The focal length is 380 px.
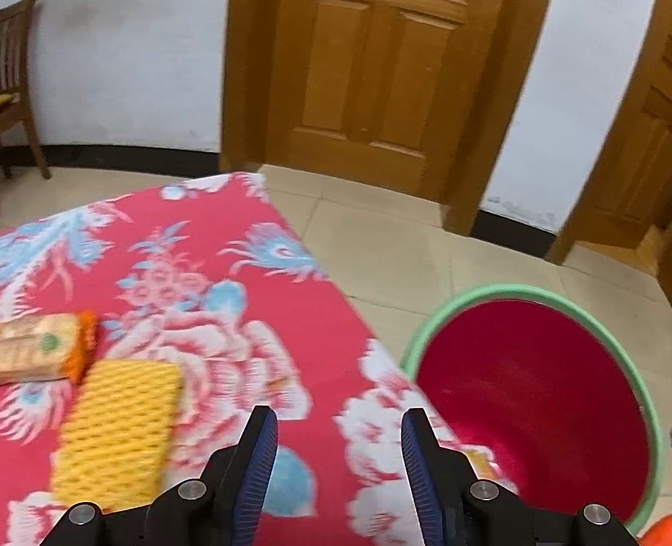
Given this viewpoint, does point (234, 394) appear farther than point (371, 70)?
No

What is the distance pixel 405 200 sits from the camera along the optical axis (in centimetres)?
153.6

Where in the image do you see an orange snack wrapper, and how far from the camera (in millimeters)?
(26, 356), 161 millimeters

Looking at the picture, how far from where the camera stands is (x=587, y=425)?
0.31 meters

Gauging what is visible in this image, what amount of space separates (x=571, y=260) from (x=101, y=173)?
2.11 metres

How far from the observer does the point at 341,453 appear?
17.6 cm

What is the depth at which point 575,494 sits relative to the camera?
291 millimetres

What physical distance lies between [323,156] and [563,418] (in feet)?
4.56

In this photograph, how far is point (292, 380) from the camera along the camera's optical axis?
0.675ft

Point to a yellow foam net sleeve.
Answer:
[119, 440]

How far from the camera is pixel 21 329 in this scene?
173 millimetres

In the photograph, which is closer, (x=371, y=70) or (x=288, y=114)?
(x=371, y=70)

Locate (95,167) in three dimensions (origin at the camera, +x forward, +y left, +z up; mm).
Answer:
(1471, 1105, 520)

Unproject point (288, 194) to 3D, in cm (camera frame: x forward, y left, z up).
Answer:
(144.1, 18.2, 30.2)

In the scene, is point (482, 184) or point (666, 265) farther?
point (666, 265)

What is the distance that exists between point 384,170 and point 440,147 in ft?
0.81

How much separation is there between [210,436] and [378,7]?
1430 mm

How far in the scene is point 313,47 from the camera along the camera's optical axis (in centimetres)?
126.3

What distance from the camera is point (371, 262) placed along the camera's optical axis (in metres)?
1.20
